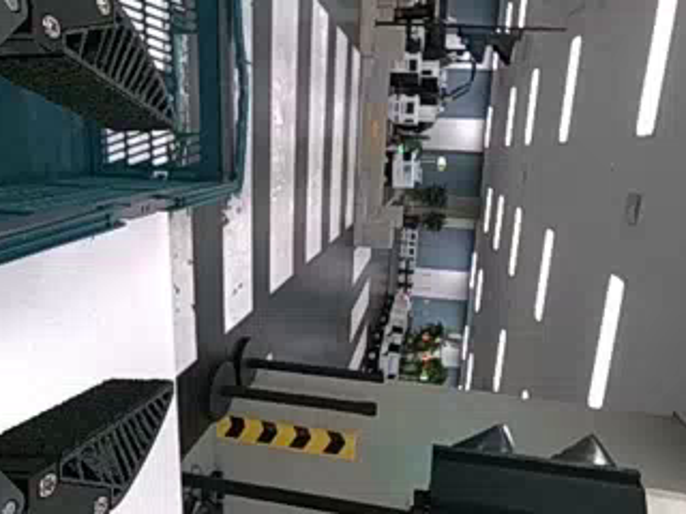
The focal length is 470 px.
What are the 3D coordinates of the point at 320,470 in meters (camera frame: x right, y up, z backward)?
(-0.122, -1.159, -2.520)

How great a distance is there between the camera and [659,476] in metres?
2.264

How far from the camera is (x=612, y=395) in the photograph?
3.765 metres

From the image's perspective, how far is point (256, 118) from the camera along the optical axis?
9.139 feet

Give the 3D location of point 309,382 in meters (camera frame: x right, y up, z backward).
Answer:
(-0.221, -0.838, -3.108)

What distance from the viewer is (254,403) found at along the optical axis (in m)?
2.684

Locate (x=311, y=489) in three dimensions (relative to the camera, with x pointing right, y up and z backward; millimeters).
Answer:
(-170, -1274, -2539)

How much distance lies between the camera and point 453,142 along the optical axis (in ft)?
41.740

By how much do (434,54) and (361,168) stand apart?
13.223 feet

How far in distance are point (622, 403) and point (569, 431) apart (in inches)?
49.58

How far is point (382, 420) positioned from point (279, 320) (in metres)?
1.234

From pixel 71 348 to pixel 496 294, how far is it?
9841 mm

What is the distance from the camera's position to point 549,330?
571.0cm

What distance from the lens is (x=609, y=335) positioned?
390.8cm

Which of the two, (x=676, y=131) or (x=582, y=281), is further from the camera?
(x=582, y=281)

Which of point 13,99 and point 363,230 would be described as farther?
point 363,230

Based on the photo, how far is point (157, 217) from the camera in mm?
585

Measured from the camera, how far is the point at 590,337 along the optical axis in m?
4.373

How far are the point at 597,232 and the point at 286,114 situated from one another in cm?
317.1

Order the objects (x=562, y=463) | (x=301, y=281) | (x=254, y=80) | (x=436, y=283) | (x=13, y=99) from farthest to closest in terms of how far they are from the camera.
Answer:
(x=436, y=283), (x=301, y=281), (x=254, y=80), (x=562, y=463), (x=13, y=99)

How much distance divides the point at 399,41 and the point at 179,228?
5213 millimetres

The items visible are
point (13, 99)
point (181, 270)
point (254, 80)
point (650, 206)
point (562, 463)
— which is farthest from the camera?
point (650, 206)

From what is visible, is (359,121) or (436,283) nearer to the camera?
(359,121)
